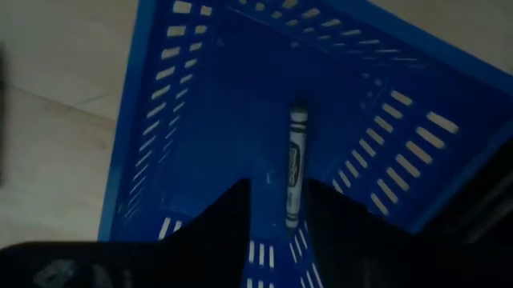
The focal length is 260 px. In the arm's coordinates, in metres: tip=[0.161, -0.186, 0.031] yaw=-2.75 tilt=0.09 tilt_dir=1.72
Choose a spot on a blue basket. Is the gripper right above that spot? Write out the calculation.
Blue basket: at (406, 100)
Where the gripper would land: (278, 151)
Gap right in the picture ≈ 0.056 m
Gap up in the picture ≈ 0.033 m
Picture right, in the arm's axes = (cos(yaw), sin(yaw)) = (cos(-2.75), sin(-2.75)) = (-0.924, -0.382)
Picture up, in the arm's axes = (-sin(yaw), cos(yaw)) = (0.382, -0.924)
Move = gap right * picture right + gap up * picture up = 0.056 * (-0.924, -0.382) + 0.033 * (0.382, -0.924) = (-0.039, -0.052) m
Target = tip + move = (0.161, -0.186) + (-0.039, -0.052) = (0.122, -0.238) m
Distance to move = sqrt((-0.039)^2 + (-0.052)^2) = 0.065 m
Lined up (within 0.02 m)? 0.065 >= 0.02, so no
